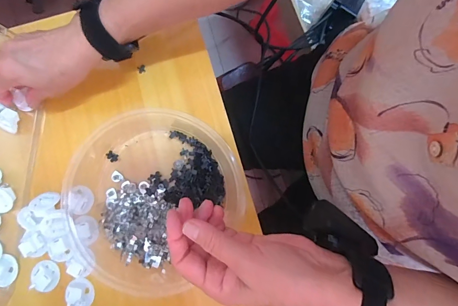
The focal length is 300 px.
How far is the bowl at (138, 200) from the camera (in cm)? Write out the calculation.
Edges: (154, 109), (154, 298)
True span ≈ 20.9 cm
Span in pixels = 298 - 109 = 189 px
Distance = focal length * true span / span in pixels = 300 * 20.9 / 189 = 33.2 cm
